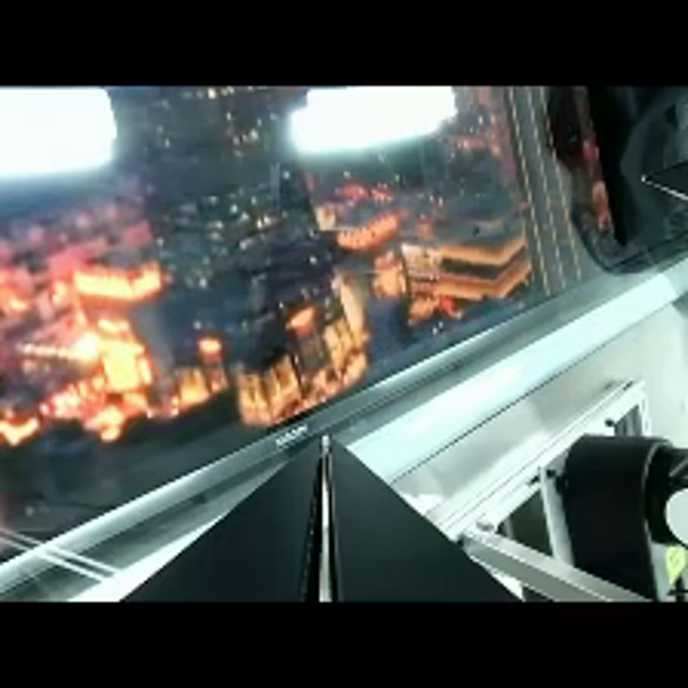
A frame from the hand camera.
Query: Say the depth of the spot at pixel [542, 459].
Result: 0.639 metres.
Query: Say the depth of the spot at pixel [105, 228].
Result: 0.358 metres.
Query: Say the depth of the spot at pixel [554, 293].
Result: 0.694 metres.
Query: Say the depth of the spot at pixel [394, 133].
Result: 0.519 metres.
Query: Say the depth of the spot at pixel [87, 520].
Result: 0.351 metres.
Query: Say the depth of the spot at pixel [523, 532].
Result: 0.616 metres.
